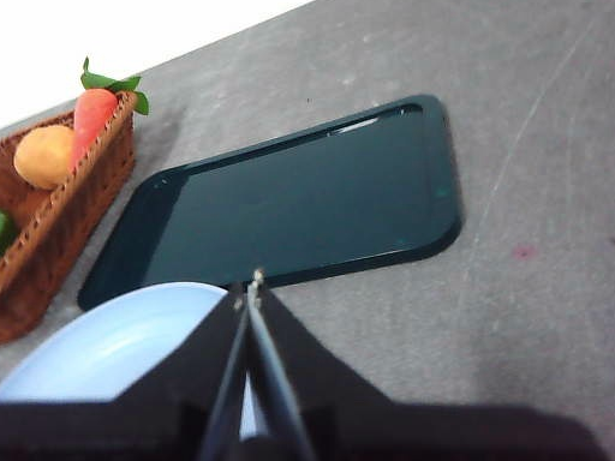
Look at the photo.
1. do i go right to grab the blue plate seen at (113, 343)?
No
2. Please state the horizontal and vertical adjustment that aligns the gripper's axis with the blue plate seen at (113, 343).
Left: 0.083 m, down: 0.134 m
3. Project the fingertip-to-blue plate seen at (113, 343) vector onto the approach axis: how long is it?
~0.172 m
